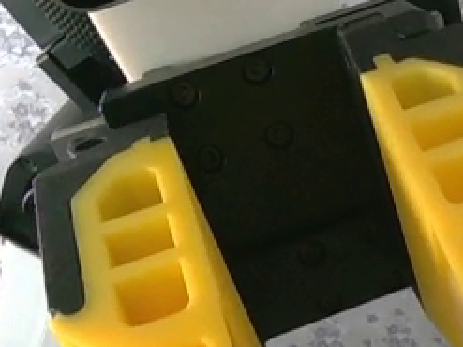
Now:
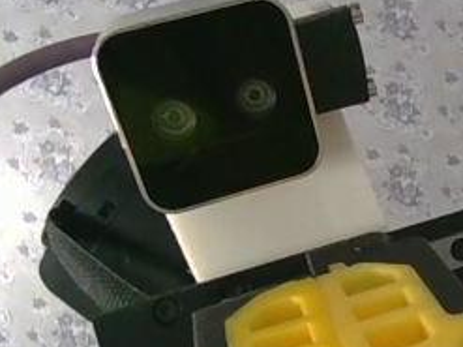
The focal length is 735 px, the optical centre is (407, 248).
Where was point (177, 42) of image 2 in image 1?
moved
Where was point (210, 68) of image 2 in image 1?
moved
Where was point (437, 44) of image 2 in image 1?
out of view
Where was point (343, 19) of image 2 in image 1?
moved
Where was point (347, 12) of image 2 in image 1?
moved
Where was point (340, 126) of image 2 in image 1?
moved
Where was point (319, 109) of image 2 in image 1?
moved
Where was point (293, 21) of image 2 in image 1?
moved
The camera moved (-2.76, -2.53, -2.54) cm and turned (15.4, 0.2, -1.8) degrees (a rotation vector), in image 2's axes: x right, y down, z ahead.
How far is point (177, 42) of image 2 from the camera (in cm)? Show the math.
Same point in image 1: it moved, so can't triangulate
Estimated depth: about 15.6 cm
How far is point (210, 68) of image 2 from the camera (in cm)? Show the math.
Same point in image 1: it moved, so can't triangulate
Estimated depth: about 16.1 cm
